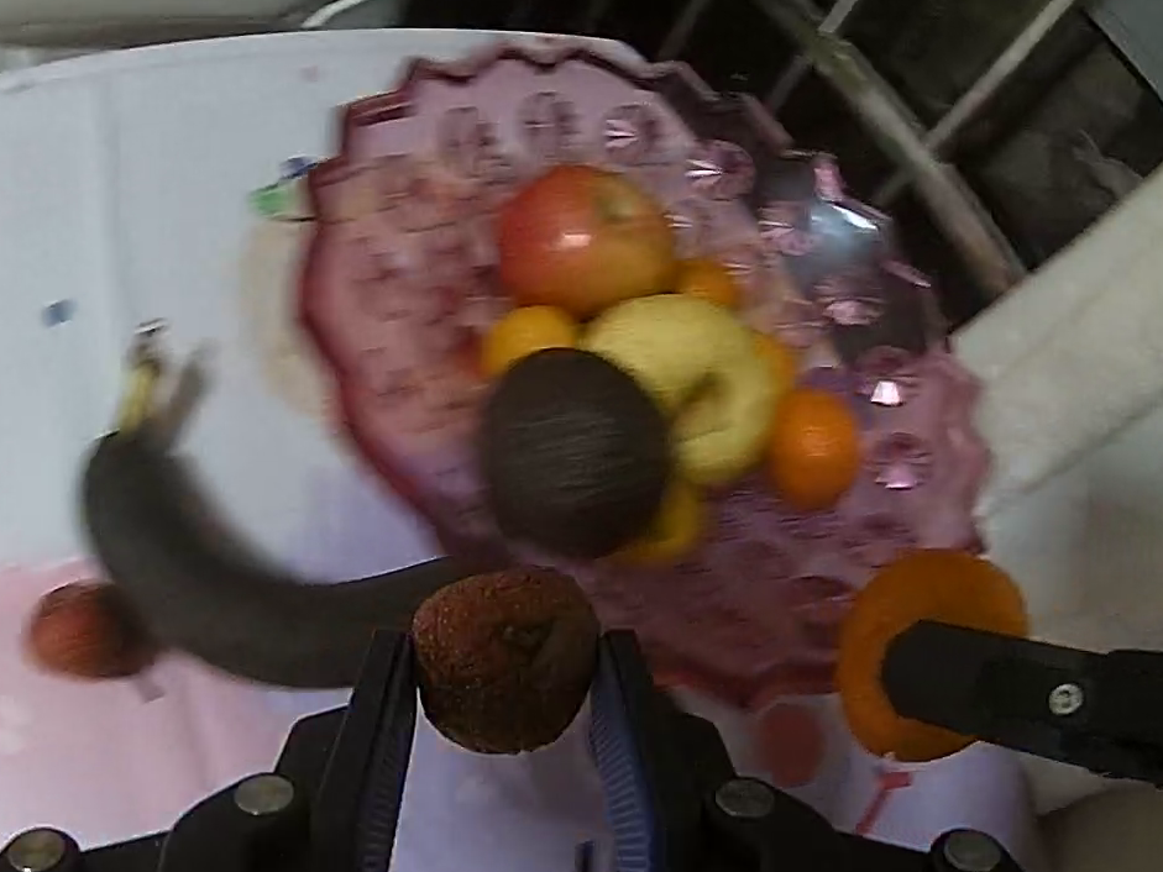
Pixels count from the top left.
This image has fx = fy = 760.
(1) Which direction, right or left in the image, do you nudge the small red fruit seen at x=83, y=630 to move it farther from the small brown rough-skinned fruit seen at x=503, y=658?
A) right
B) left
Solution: B
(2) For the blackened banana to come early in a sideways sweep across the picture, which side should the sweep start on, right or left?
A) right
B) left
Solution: B
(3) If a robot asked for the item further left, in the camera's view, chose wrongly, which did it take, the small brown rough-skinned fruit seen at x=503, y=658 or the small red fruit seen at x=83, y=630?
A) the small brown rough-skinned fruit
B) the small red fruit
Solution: A
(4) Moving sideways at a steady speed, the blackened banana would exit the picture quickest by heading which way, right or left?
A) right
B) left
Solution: B
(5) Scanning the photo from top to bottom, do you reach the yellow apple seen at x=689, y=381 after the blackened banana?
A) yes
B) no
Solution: B
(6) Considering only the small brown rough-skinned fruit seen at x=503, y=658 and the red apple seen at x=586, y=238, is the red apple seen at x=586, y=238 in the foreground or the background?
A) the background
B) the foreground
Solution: A
